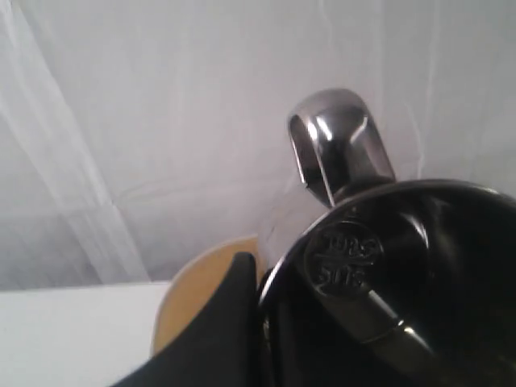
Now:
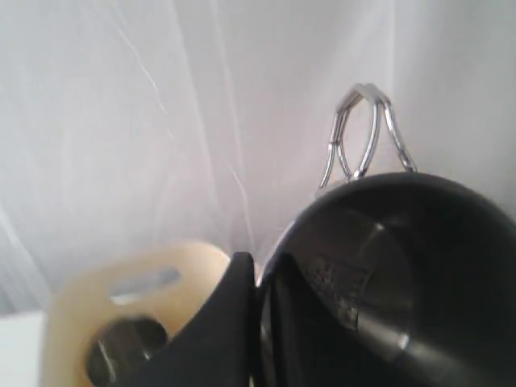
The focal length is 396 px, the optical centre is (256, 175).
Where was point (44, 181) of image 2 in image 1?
[144, 120]
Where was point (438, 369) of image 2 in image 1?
moved
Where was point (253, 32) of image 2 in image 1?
out of view
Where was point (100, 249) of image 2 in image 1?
[209, 220]
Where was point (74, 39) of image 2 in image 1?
out of view
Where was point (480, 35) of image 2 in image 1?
out of view
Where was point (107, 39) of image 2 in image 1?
out of view
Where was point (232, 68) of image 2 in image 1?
out of view
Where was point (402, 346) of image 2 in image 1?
moved
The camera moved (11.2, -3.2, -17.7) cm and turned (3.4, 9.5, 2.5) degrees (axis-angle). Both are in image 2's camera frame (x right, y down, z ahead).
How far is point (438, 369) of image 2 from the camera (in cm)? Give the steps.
In image 1: it moved, so can't triangulate
Depth by eye ≈ 13.8 cm
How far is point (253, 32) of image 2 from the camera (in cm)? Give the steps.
In image 1: out of view, so can't triangulate
Depth by eye ≈ 45.5 cm
